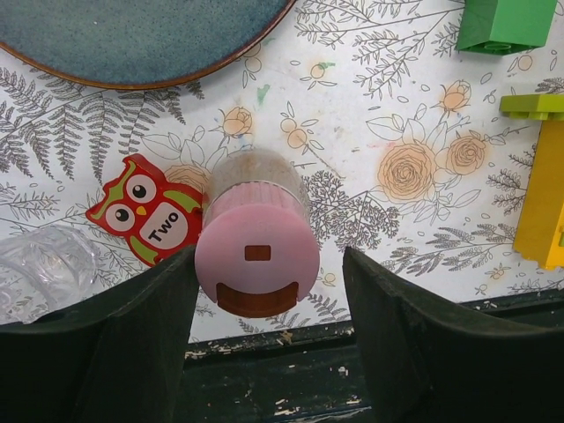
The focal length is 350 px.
the way the blue plate @ 102,43 has to move sideways to be horizontally centred in the shot: right.
In this shot, the vertical image direction of the blue plate @ 102,43 with respect to the owl block @ 155,213 is up.
In the image, the sideways direction away from the owl block @ 155,213 for the gripper is right.
